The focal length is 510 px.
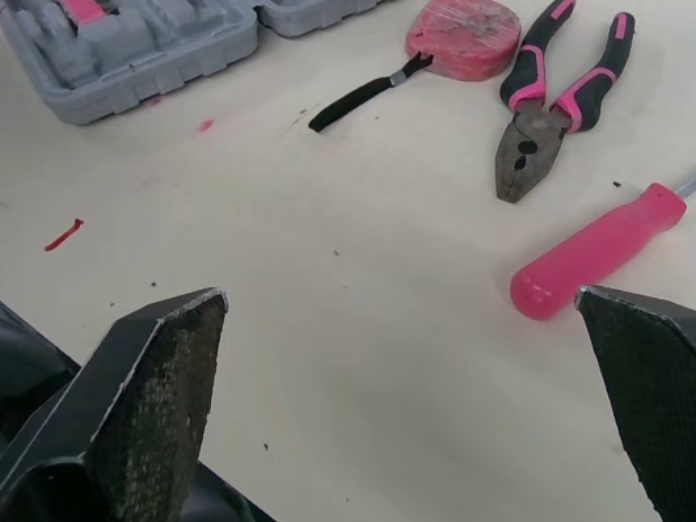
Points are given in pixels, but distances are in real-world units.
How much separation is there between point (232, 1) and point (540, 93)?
7.25 inches

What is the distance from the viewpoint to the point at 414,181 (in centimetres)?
24.7

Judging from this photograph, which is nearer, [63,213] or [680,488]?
[680,488]

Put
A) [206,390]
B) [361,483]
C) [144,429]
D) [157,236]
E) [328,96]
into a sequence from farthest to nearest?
[328,96] > [157,236] > [361,483] > [206,390] > [144,429]

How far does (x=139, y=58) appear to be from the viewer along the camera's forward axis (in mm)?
291

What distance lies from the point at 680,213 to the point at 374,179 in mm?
136

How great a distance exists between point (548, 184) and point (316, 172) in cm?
11.0

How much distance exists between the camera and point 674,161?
9.66 inches

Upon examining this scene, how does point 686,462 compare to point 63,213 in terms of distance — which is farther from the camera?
point 63,213

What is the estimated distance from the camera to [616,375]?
3.44 inches

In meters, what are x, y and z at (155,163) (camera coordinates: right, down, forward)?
(-0.095, -0.048, 0.256)

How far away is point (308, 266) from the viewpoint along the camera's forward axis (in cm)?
22.3

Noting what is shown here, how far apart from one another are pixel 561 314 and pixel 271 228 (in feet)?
0.42

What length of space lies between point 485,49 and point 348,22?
89 mm

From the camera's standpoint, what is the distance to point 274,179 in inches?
9.86

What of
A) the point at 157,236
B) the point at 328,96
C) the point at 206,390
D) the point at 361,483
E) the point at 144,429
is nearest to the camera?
the point at 144,429

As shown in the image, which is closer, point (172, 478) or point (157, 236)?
point (172, 478)

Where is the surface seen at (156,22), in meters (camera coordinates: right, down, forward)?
(-0.111, -0.139, 0.303)

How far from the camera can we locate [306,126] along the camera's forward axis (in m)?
0.27

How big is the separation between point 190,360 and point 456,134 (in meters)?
0.21

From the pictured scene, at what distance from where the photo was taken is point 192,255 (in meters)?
0.23

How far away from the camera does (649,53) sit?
291 mm

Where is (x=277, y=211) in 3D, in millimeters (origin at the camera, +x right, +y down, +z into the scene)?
(-32, -23, 240)
